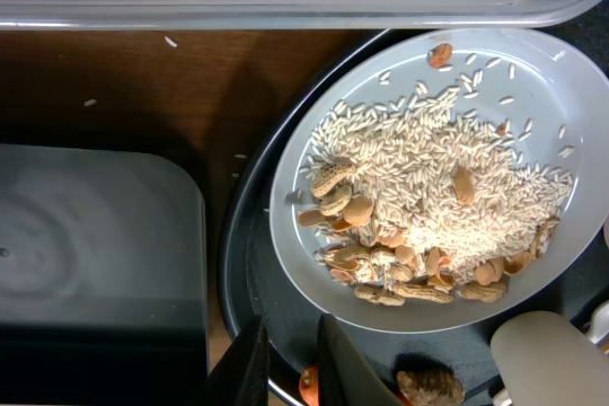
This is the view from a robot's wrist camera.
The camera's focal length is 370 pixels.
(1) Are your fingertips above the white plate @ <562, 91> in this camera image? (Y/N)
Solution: N.
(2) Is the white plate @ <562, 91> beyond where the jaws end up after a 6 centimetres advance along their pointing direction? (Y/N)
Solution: Y.
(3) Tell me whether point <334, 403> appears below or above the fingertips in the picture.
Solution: Below.
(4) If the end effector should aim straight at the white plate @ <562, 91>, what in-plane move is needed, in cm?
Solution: 13.2 centimetres right; 4.3 centimetres up.
